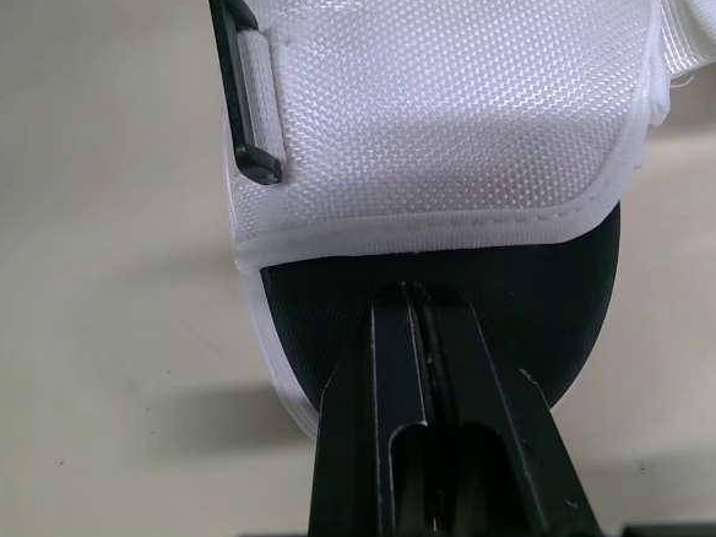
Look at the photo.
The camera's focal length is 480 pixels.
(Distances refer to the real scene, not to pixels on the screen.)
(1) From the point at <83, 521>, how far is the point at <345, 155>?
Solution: Estimated: 9.0 centimeters.
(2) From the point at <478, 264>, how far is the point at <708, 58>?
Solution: Estimated: 7.1 centimeters.
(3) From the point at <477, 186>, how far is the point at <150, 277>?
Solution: Estimated: 7.8 centimeters.
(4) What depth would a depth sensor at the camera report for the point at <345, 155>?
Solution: It's 8.9 centimeters away.
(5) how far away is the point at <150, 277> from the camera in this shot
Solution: 11.4 centimeters, roughly.
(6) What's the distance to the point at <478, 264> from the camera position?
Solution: Estimated at 10.1 centimeters.
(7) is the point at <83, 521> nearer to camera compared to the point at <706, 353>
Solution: yes
